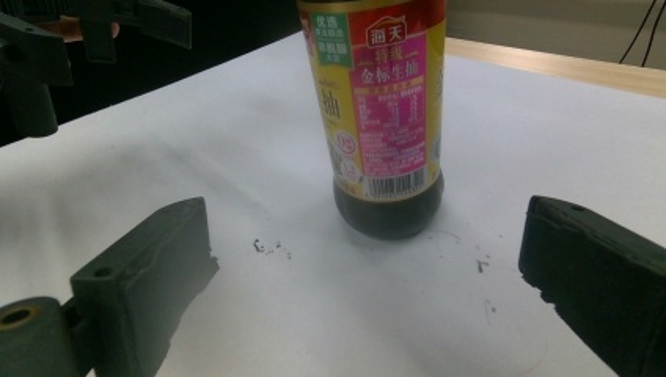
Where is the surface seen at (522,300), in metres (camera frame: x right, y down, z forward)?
(0.089, 0.052, 0.159)

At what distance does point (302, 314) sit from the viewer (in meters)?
0.17

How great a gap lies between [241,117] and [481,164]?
0.24 m

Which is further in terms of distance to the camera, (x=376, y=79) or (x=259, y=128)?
(x=259, y=128)

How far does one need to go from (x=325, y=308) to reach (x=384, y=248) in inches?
1.89

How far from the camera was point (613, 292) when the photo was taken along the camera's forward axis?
0.07 metres

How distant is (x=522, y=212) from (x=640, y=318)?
0.15 meters

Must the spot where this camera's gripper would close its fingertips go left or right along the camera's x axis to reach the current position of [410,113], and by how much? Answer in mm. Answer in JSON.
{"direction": "right", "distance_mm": 25}

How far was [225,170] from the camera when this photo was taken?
0.944 feet

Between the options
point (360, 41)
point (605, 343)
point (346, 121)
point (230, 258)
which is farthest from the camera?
point (230, 258)

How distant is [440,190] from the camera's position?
192 mm

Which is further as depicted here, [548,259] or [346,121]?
[346,121]

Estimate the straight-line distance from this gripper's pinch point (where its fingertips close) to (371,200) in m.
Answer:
0.07

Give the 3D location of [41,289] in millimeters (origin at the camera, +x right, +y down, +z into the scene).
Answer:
(-187, 65, 218)

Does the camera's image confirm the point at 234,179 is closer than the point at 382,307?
No

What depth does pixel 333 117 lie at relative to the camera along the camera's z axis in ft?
0.51

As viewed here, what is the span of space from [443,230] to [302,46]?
40.8cm

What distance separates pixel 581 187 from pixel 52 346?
248 millimetres

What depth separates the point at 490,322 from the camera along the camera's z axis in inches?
6.04

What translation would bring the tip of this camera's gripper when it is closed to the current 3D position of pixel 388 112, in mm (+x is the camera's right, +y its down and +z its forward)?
(15, -41, 32)

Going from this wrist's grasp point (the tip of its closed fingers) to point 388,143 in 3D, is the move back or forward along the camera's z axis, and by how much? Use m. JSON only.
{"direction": "forward", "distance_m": 0.041}

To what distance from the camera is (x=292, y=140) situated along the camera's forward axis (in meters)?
0.31

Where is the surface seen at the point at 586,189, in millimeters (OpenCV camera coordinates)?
(154, 0, 204)

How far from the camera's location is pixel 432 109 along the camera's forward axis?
0.15 m

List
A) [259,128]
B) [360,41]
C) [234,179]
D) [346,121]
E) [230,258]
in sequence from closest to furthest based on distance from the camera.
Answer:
[360,41], [346,121], [230,258], [234,179], [259,128]

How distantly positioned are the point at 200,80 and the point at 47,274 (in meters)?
0.32

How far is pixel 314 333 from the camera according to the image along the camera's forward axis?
0.16m
